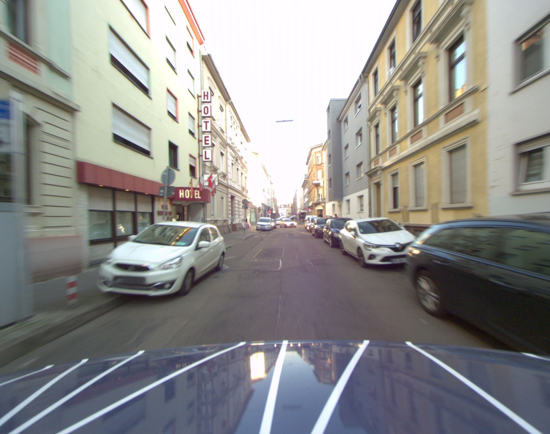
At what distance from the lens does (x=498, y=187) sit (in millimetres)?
6529

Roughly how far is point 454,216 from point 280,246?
867cm

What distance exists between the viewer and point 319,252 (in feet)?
36.4

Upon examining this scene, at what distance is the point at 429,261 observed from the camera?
3388mm

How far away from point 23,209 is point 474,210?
12.3 metres

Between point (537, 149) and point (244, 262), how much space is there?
9.16 meters

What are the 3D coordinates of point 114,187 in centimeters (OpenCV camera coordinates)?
(-525, -95, 816)

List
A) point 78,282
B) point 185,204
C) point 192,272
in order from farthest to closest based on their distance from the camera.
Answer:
point 185,204, point 78,282, point 192,272

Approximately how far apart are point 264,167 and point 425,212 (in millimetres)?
53139

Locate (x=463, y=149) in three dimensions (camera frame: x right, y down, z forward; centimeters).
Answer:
(653, -232, 803)

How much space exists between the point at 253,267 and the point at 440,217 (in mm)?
7536

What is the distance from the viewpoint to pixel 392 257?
20.6ft

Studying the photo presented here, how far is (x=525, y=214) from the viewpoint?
18.9ft

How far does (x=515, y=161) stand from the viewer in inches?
237

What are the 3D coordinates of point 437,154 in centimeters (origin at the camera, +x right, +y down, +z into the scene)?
(647, -248, 925)

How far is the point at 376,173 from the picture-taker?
15.4 meters

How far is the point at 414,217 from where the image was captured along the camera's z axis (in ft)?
36.2

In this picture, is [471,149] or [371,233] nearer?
[471,149]

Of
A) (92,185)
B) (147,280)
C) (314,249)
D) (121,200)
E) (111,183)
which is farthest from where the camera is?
(314,249)

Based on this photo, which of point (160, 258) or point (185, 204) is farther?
point (185, 204)

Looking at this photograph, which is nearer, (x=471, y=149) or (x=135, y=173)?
(x=471, y=149)

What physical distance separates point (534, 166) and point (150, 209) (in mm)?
13621

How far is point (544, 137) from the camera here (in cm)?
530
